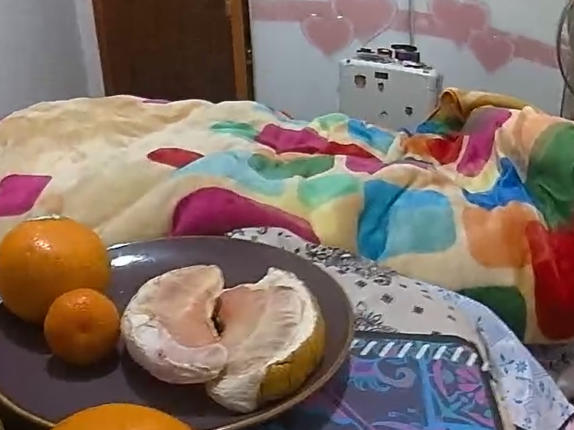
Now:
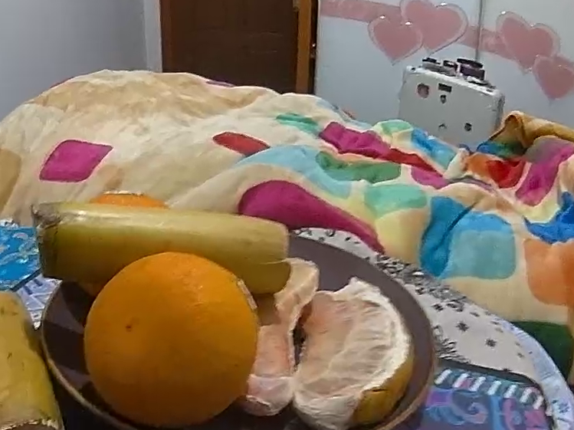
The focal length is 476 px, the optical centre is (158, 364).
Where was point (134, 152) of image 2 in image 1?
[72, 178]
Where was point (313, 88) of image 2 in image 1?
[252, 93]
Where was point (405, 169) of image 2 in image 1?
[339, 159]
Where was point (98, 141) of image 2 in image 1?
[38, 172]
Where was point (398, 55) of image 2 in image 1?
[333, 49]
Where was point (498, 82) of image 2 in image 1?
[434, 62]
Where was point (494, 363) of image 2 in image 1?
[422, 328]
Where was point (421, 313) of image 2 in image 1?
[339, 291]
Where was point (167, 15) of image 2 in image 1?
[104, 39]
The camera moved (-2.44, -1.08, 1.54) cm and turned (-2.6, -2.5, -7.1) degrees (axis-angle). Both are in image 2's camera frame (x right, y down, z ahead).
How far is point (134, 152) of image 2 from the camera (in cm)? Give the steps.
Same point in image 1: (72, 178)
Lens distortion: too large to triangulate
Depth ≈ 57.0 cm
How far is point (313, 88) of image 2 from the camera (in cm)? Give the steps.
Same point in image 1: (252, 93)
Lens distortion: too large to triangulate
Depth ≈ 168.6 cm
